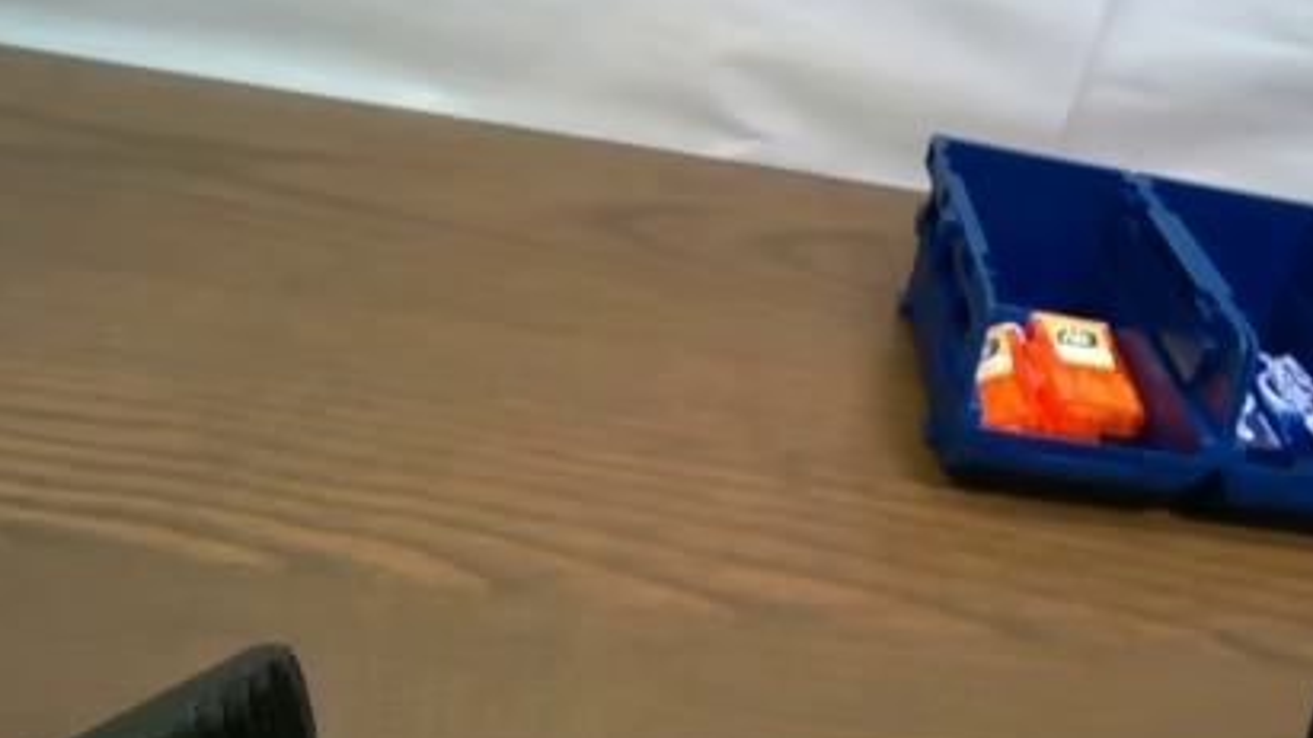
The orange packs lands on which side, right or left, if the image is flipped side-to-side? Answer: left
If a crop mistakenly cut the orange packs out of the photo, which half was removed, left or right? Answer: right
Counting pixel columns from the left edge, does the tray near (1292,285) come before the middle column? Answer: no
